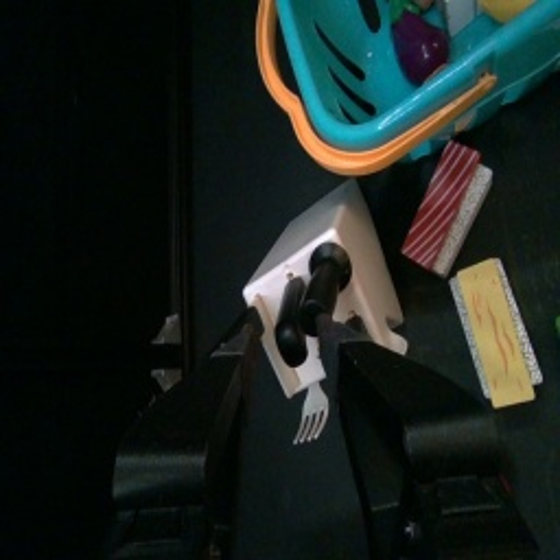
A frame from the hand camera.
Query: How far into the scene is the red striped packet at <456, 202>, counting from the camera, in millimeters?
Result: 260 millimeters
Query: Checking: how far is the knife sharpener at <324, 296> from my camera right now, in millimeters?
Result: 162 millimeters
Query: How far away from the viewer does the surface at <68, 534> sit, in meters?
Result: 0.293 meters
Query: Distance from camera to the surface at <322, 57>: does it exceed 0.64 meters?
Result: no
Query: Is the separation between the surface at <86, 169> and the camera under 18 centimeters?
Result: no
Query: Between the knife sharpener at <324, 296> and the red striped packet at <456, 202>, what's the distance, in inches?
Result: 6.3 inches
